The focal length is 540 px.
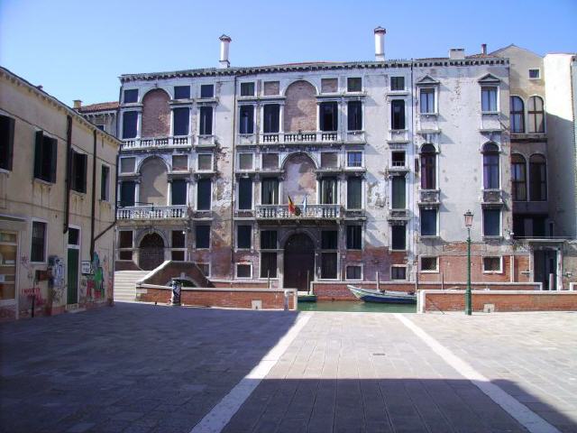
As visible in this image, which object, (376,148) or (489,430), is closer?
(489,430)

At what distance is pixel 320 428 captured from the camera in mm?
4758

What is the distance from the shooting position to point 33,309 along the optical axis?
1340 centimetres

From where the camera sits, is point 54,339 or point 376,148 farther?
point 376,148

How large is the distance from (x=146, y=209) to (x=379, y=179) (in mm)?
14815

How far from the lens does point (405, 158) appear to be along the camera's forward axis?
33.3 meters

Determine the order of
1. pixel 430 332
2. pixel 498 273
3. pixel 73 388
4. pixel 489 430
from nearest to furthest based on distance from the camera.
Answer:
1. pixel 489 430
2. pixel 73 388
3. pixel 430 332
4. pixel 498 273

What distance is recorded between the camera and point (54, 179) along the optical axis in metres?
14.3

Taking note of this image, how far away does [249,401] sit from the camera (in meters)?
5.70

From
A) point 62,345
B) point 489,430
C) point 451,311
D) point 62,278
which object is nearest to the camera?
point 489,430

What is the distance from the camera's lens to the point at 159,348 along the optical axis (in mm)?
9195

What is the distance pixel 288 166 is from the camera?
3419 centimetres

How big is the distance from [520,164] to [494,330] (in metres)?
25.1

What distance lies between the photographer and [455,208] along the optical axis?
107 ft

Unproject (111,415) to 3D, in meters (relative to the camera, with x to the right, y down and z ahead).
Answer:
(-1.68, 1.88, 5.10)

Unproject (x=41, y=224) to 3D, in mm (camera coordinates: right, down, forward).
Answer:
(-6371, 197, 13859)

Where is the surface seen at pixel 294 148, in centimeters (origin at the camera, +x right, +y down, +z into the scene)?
(37, -429, 3394)

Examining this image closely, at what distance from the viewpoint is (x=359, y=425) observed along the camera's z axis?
4.86 meters

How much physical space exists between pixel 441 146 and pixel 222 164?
45.3ft

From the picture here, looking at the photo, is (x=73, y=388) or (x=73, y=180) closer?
(x=73, y=388)

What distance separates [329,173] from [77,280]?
2018 centimetres

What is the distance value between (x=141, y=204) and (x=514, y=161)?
24.2m

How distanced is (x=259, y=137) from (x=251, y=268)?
833 centimetres
